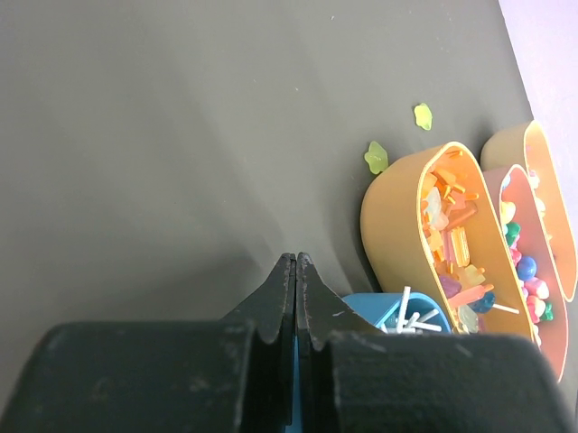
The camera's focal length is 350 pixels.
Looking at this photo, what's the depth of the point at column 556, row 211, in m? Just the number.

0.40

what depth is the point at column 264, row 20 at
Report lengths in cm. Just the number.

18

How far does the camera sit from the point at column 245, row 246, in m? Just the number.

0.16

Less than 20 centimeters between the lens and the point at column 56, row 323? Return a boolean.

true

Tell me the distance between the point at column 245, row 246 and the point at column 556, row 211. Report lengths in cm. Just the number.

41

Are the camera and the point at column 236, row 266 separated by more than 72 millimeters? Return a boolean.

true

